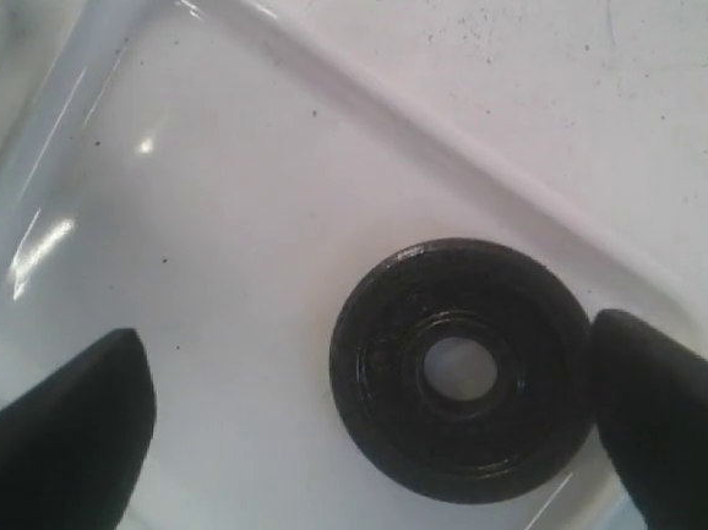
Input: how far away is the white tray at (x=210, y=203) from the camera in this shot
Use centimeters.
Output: 22.8 cm.
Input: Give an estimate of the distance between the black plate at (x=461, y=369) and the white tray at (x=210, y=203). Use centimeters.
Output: 11.0 cm.
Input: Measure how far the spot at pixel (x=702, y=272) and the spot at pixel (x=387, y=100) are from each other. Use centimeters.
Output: 11.7 cm.
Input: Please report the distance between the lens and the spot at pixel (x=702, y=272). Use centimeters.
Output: 19.5 cm.
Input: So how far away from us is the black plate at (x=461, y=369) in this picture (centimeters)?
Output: 21.1 cm.
